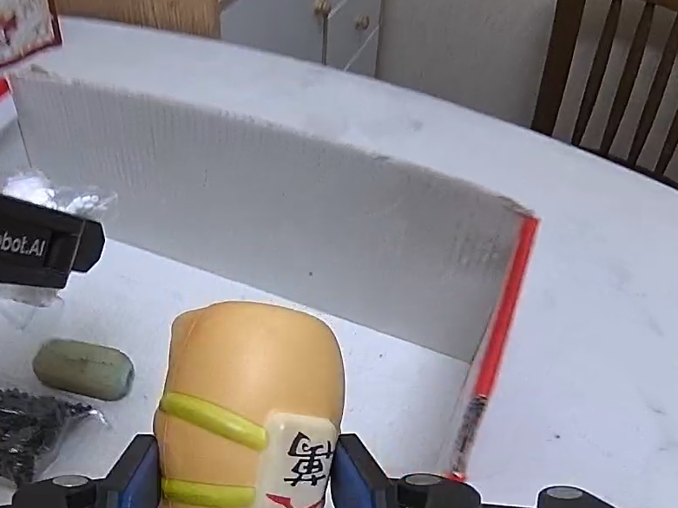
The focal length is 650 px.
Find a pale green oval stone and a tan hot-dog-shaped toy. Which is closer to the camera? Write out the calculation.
Pale green oval stone: at (83, 366), depth ≈ 30.9 cm
Tan hot-dog-shaped toy: at (253, 420), depth ≈ 12.9 cm
Depths: 12.9 < 30.9
Closer: tan hot-dog-shaped toy
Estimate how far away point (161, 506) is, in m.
0.135
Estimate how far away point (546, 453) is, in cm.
29.0
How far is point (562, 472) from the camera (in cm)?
28.3
